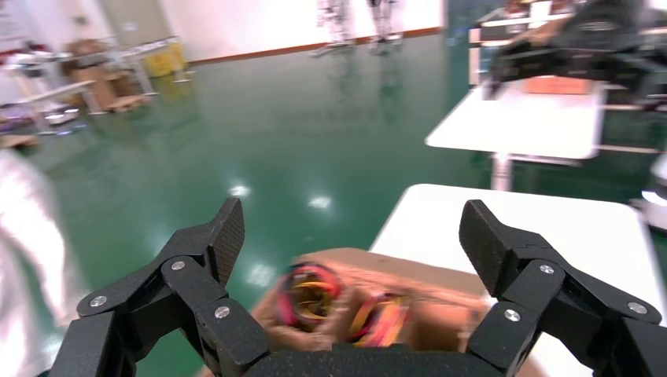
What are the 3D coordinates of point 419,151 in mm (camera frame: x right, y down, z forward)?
(700, -336, 2788)

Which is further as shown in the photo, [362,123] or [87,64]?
[87,64]

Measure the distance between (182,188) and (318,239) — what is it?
60.22 inches

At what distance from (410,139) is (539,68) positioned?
8.939 ft

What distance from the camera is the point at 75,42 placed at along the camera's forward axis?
6.344m

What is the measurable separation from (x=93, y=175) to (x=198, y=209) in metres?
1.742

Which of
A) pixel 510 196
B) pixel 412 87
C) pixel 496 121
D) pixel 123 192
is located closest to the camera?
pixel 510 196

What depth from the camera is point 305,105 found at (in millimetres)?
4157

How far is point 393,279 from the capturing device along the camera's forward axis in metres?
0.438

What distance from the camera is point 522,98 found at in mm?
1596

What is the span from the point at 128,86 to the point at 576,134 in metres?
7.886

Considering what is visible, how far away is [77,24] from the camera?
6.247 metres

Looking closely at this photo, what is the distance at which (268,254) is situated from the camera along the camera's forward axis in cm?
200.3

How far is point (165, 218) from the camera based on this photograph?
2570mm

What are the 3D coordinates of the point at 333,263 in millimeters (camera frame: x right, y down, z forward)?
(0, 103, 495)

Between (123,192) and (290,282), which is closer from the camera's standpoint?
(290,282)

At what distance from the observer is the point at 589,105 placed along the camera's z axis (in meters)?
1.413

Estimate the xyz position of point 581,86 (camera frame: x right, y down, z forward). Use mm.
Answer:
(1116, -476, 1525)

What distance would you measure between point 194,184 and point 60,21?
5.756m

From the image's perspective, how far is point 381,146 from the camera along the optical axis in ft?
9.691

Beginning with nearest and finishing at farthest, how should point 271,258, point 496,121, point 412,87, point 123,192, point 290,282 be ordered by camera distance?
point 290,282
point 496,121
point 271,258
point 123,192
point 412,87

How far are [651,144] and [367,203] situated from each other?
5.741 ft

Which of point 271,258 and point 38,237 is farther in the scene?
point 271,258
